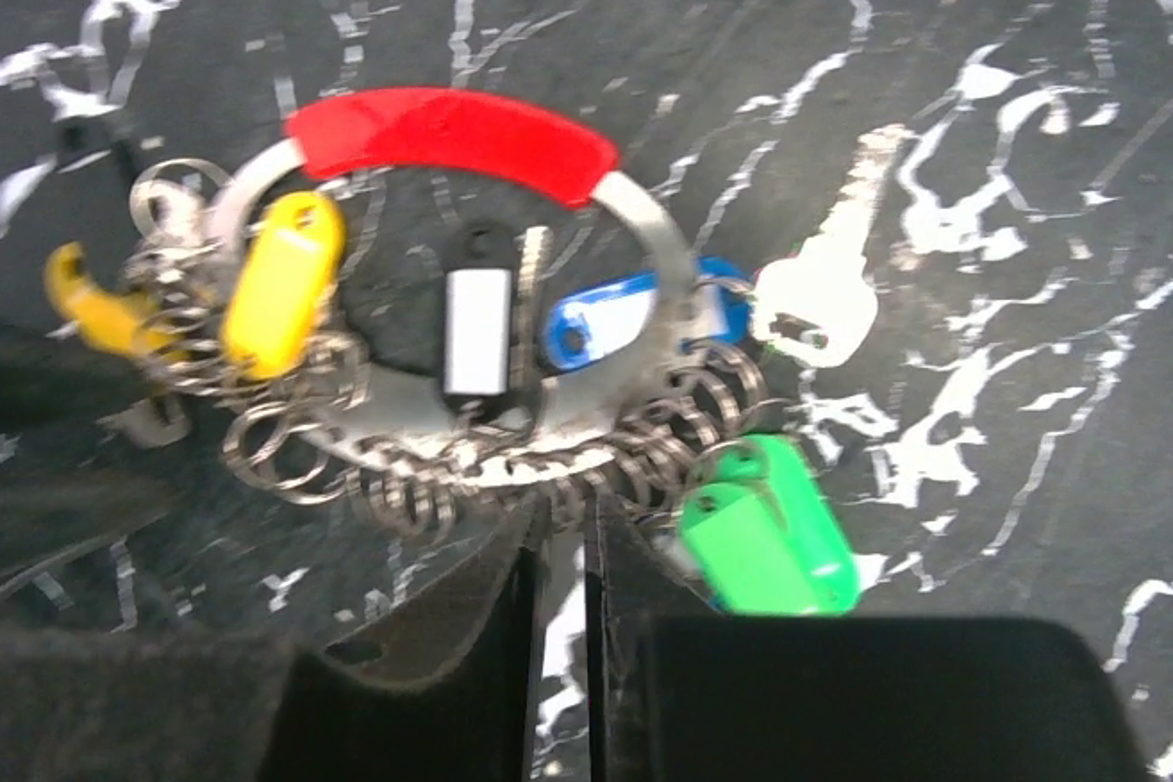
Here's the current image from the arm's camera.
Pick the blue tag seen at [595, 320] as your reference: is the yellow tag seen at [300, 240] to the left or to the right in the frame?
left
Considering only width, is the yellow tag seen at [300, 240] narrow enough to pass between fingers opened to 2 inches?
yep
